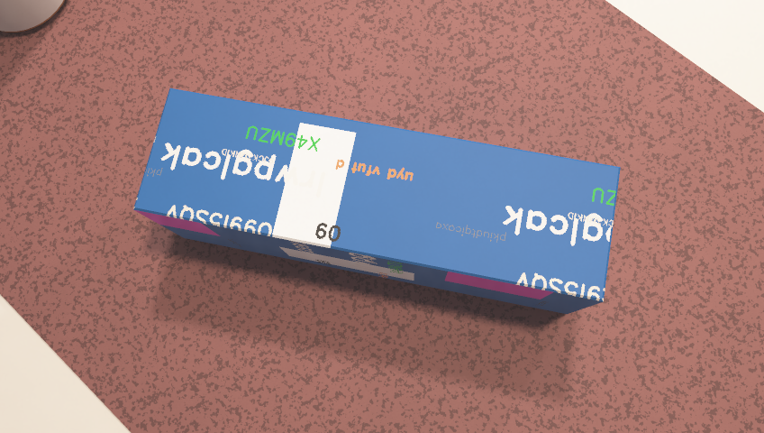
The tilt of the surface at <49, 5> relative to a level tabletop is 90°.
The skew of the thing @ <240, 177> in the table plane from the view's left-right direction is 12°.
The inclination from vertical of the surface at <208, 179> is 90°.
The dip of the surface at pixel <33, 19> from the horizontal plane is 90°.
